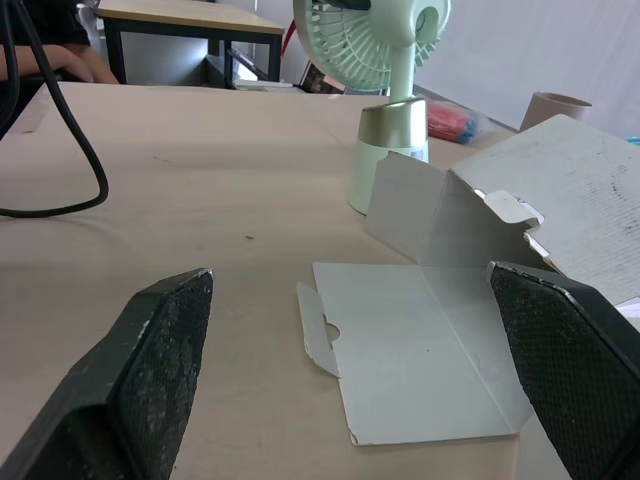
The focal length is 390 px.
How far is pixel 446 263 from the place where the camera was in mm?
321

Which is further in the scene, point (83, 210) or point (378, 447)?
point (83, 210)

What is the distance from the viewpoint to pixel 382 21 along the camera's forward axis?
1.012 ft

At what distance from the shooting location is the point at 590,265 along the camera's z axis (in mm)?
171

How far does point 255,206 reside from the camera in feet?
1.204

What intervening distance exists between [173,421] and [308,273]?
220 millimetres

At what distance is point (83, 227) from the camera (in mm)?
302

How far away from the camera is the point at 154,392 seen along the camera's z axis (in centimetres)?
6.6

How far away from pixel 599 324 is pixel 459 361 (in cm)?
18.4

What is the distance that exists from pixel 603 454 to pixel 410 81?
0.332 meters

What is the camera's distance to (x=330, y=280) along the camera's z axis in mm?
287

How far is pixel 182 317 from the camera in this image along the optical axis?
8.0 cm

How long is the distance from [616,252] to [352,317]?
14.7 cm

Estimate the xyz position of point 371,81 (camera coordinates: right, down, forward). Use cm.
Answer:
(4.7, -14.3, 34.8)

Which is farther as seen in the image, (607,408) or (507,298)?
(507,298)

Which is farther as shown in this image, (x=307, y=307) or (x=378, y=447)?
(x=307, y=307)

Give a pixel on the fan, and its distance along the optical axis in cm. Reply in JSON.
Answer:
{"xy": [386, 60], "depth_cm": 33.8}

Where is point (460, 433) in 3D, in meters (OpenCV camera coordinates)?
(0.072, 0.097, 0.196)
